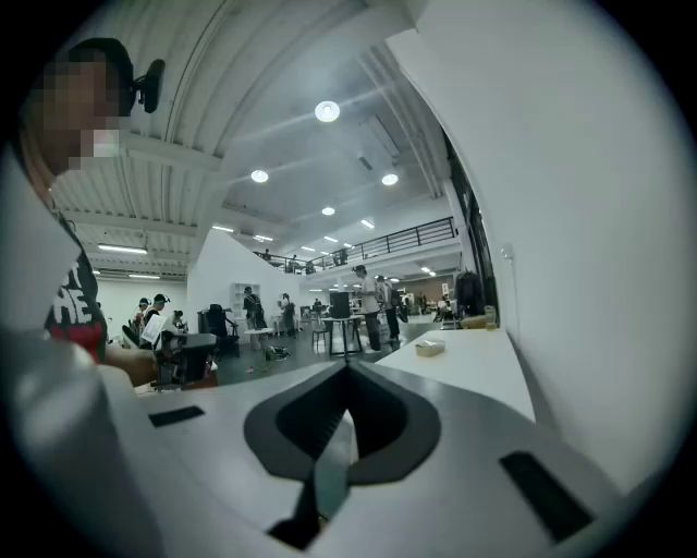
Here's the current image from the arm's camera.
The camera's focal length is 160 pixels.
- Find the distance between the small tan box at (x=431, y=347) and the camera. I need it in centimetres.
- The depth is 74.3 cm.
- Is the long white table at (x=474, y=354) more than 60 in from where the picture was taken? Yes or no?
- No.
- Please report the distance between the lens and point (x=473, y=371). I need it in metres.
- About 0.516 m from the camera.
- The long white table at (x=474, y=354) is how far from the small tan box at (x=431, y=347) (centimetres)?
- I get 22.7 cm.
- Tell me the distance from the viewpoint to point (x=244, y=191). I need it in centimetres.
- 543.1 cm.
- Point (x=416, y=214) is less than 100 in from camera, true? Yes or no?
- No.
